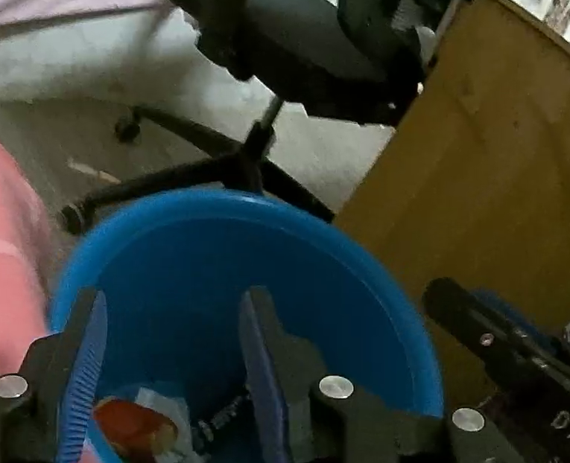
From the look of it, the surface at x=385, y=12 is 527 millimetres from the camera.
From the look of it, the surface at x=440, y=387 is 299 millimetres from the camera.
From the look of it, the surface at x=308, y=126 is 1569 millimetres from the camera.
From the look of it, the surface at x=342, y=183 is 1430 millimetres from the camera.
